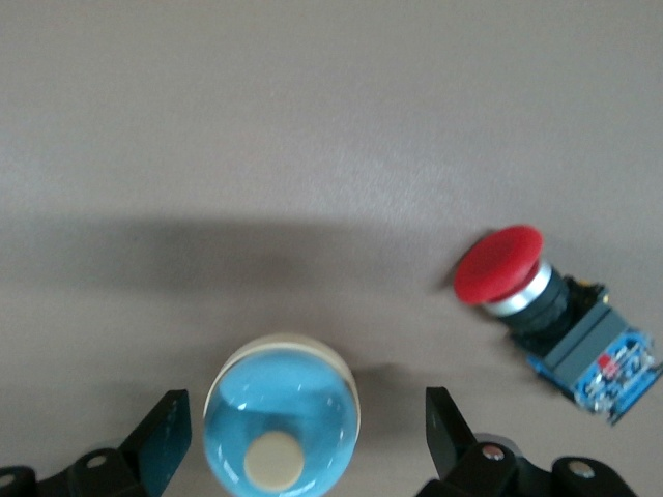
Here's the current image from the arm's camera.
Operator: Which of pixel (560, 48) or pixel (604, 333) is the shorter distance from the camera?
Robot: Pixel (604, 333).
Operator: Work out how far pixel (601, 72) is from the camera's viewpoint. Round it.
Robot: Roughly 17 cm.
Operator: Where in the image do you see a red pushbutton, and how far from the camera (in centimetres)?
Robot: (518, 276), 13 cm
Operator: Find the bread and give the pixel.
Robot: Bread not visible.
